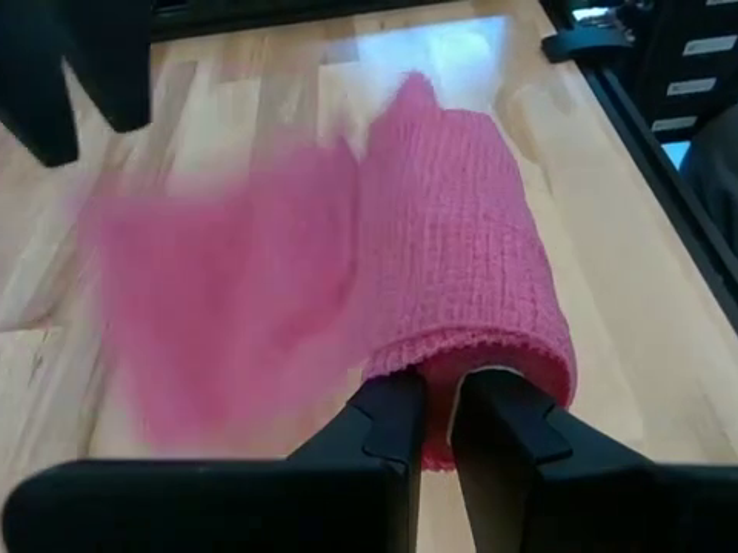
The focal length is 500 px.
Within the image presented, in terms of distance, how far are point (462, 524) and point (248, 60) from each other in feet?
1.260

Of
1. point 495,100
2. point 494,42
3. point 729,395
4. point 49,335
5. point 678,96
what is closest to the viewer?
point 729,395

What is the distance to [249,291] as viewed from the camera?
10.38 inches

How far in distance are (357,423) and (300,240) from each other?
0.221 meters

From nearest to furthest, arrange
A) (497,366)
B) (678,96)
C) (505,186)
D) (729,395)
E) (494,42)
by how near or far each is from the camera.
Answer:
(497,366), (505,186), (729,395), (494,42), (678,96)

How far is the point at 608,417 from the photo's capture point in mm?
201

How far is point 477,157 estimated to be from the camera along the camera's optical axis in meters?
0.131

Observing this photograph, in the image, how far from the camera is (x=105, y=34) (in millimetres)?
136

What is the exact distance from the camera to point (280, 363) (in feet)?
0.776

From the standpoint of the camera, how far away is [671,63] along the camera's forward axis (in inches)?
18.52

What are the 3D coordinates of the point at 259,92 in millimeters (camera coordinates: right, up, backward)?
(-85, 141, -384)

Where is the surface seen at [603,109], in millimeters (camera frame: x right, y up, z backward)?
(154, 109, -322)

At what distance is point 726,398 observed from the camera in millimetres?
200

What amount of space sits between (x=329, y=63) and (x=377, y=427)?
0.384 meters

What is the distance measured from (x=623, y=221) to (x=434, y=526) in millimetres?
184

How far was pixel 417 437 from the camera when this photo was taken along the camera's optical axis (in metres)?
0.071

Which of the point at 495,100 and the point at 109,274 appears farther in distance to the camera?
the point at 495,100

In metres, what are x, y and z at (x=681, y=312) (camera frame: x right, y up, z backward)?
(0.145, -0.017, -0.227)

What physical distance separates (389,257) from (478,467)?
0.050 metres

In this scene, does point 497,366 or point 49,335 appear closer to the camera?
point 497,366

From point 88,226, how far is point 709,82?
56.5 centimetres

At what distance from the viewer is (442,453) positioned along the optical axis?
0.096 m
